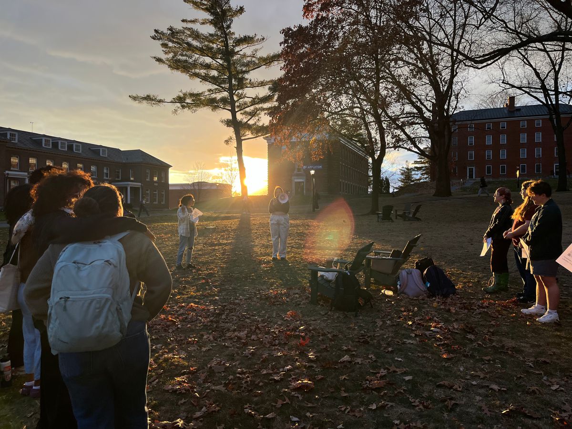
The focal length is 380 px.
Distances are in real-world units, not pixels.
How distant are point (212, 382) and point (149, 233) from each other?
2.60 metres

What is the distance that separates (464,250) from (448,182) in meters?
23.2

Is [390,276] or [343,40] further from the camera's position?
[343,40]

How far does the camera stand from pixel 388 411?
366cm

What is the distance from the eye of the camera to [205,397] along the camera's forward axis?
402cm

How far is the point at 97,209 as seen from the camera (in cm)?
224

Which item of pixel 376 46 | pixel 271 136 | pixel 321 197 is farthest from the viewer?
pixel 321 197

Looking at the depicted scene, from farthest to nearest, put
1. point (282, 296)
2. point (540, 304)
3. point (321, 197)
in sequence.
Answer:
1. point (321, 197)
2. point (282, 296)
3. point (540, 304)

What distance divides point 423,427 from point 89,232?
3.20 m

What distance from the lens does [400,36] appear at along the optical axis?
1986 cm

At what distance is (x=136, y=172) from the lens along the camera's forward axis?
6041 cm

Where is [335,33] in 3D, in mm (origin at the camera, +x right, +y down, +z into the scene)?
(2896, -10544, 22031)

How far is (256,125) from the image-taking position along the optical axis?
31.1 meters

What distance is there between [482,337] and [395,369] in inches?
68.9

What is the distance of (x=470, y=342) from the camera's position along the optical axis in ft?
17.1

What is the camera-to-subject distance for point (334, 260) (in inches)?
325

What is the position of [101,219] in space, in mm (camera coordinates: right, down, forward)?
(-1050, 28, 2154)

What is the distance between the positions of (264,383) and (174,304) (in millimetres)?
3616

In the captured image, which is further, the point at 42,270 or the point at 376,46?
the point at 376,46

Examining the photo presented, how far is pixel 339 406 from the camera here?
3.77 m

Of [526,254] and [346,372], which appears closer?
[346,372]

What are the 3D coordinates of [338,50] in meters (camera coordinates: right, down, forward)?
(2.98, -9.28, 21.41)

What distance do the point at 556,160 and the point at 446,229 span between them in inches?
2533
